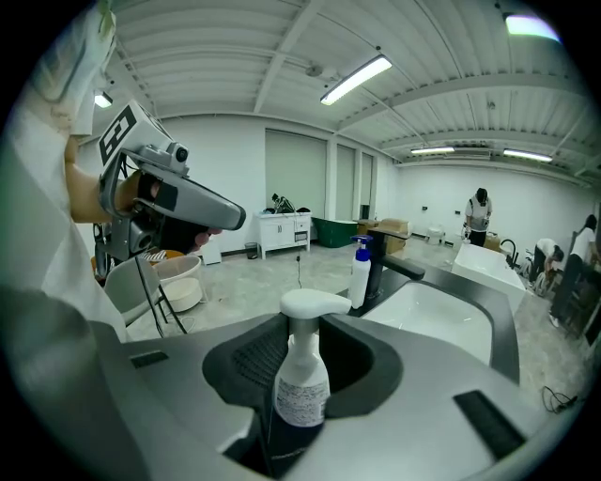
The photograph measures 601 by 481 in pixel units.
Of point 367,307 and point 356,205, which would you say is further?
point 356,205

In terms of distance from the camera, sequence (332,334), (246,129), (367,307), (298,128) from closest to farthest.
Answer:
(332,334), (367,307), (246,129), (298,128)

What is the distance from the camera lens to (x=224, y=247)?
8.859 feet

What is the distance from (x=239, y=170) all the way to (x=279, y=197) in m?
1.034

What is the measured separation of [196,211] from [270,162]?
332.9 cm

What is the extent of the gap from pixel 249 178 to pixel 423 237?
573.4 cm

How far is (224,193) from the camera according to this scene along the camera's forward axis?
8.215 feet

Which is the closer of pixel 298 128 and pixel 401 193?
pixel 298 128

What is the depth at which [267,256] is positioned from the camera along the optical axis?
2839 mm

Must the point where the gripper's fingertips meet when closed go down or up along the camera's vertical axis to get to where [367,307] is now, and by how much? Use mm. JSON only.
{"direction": "down", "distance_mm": 113}

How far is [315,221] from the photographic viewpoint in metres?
3.561

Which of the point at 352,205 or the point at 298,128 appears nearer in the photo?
the point at 298,128

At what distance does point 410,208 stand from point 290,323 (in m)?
6.106

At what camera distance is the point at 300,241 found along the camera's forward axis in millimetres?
3078

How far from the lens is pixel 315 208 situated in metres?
3.704

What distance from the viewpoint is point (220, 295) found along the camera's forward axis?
1512 millimetres

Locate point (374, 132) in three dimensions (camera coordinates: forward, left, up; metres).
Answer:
(3.130, -1.982, 3.057)

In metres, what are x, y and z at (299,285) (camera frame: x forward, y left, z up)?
(1.891, 0.054, -0.583)

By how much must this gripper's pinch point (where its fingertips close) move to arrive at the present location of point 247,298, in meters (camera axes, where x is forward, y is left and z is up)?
(1.436, 0.646, -0.603)

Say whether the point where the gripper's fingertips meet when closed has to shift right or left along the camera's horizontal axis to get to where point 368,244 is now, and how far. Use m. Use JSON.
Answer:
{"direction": "right", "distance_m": 0.160}

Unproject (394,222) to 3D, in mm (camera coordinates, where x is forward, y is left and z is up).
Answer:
(3035, -2195, 487)

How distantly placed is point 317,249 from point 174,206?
10.673 ft

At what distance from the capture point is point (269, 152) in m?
2.796

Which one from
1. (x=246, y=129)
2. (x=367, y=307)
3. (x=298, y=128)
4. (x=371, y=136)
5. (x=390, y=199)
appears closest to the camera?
(x=367, y=307)

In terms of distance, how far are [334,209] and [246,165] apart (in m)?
2.465

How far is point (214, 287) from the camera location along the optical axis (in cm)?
164.0

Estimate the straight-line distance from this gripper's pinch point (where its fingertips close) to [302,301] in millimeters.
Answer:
10
